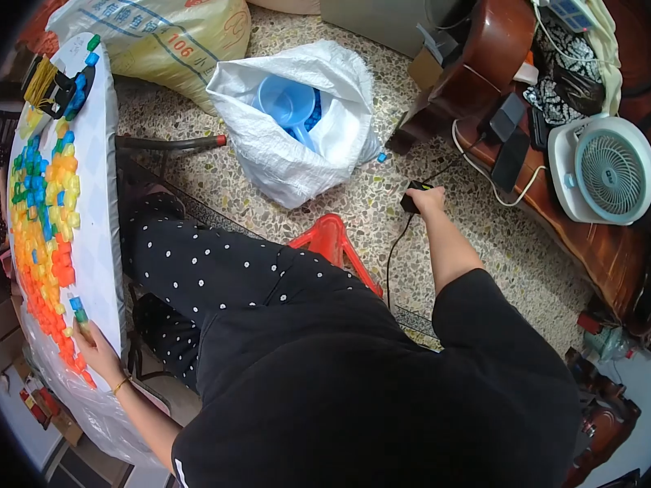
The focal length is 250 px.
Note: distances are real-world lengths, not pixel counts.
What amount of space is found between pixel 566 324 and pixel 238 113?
187.2 cm

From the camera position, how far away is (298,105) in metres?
0.622

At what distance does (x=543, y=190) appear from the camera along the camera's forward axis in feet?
1.382

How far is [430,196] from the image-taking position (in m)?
0.499

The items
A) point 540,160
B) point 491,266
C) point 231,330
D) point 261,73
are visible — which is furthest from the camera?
point 491,266

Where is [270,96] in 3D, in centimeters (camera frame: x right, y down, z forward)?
(-16.5, -42.4, 61.9)

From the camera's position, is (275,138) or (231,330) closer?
(231,330)

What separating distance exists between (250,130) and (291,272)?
0.316 metres

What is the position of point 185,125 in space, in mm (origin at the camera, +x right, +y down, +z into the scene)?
(-531, -435, 749)

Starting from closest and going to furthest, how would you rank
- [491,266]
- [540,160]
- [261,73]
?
[540,160]
[261,73]
[491,266]

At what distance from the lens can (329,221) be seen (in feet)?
2.567

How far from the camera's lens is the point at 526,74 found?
32.0cm

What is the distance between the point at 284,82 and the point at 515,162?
2.359 ft

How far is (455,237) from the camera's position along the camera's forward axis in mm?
354

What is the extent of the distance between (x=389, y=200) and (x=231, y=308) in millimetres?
636

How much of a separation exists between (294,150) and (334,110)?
0.182 metres

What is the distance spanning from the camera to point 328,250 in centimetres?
60.2

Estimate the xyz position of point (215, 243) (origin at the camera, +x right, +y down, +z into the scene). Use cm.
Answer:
(-15.2, 0.0, 32.1)

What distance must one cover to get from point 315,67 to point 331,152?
0.736 ft

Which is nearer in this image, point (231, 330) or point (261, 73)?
point (231, 330)

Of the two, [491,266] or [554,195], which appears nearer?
[554,195]

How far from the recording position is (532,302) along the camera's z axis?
859mm

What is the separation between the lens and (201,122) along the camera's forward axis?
74.7cm
